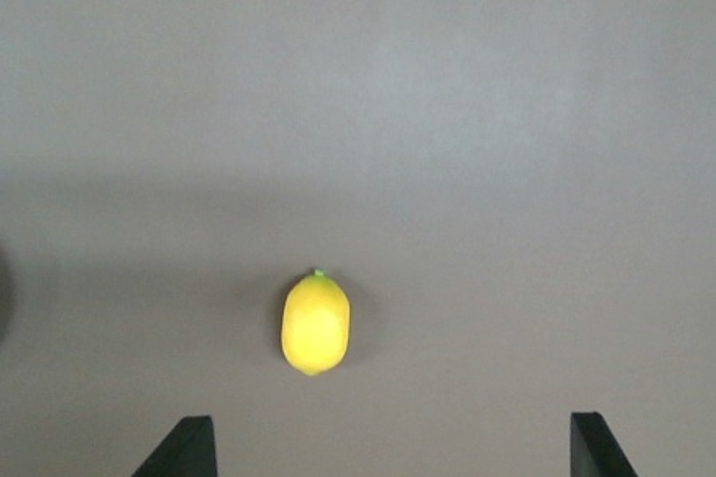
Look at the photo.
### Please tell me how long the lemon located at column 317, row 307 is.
9.0 centimeters.

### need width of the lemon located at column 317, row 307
5.6 centimeters.

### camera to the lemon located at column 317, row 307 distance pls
51.8 centimeters.

